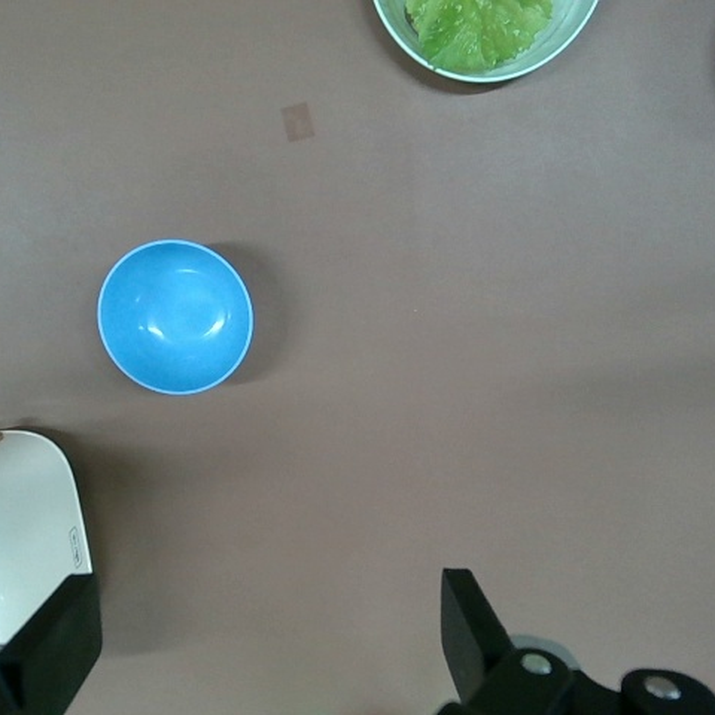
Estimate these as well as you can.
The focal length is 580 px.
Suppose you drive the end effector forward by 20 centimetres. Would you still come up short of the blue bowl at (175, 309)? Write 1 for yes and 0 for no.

1

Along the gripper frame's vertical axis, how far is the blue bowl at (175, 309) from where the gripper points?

8.0 centimetres up.

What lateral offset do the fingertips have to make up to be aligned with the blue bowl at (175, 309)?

11.9 centimetres to the left.

